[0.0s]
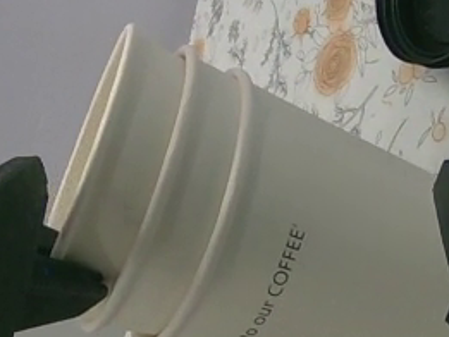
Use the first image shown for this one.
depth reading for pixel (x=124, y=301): 17.7 cm.
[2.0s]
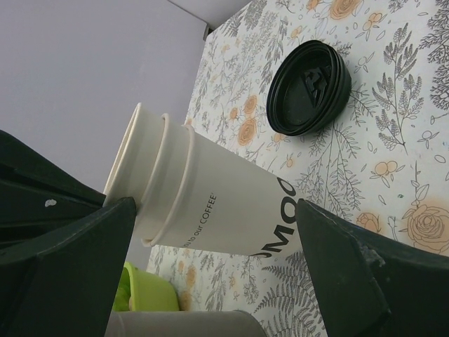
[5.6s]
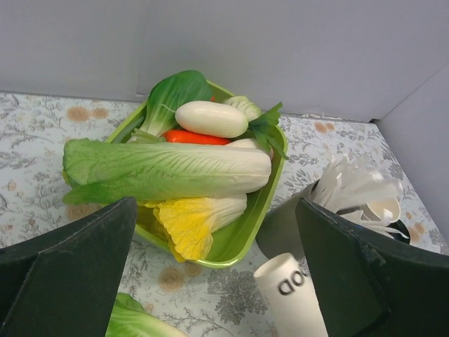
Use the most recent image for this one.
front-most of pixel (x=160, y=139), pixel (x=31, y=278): Pixel (x=31, y=278).
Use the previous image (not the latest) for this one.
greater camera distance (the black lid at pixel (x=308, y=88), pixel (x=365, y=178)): The black lid at pixel (x=308, y=88).
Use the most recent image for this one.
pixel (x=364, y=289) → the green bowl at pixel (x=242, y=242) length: 36.2 cm.
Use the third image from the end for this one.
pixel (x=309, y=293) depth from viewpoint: 18.3 cm.
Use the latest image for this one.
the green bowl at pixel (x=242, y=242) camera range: 43.6 cm.
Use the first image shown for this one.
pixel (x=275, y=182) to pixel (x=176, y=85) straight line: 3.6 cm.
